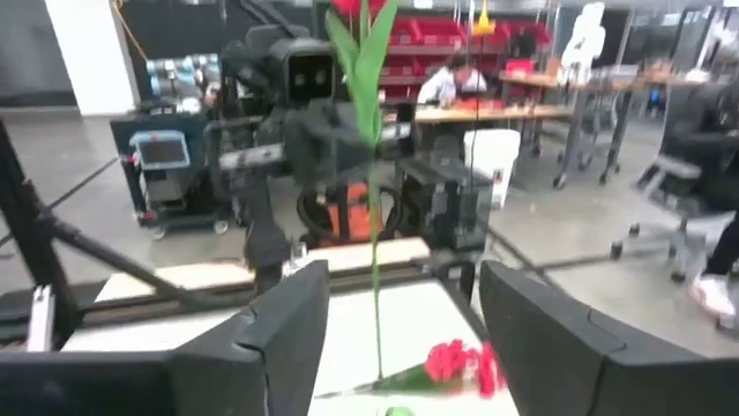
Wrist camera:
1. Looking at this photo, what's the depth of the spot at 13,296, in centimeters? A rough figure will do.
207 centimeters.
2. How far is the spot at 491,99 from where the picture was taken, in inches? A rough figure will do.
140 inches.
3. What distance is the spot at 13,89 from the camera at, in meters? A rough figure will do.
4.20 meters.
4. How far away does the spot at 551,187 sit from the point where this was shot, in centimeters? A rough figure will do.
365 centimeters.
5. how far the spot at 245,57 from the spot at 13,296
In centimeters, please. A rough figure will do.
265 centimeters.
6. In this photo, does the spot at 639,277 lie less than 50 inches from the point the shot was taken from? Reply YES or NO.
NO.
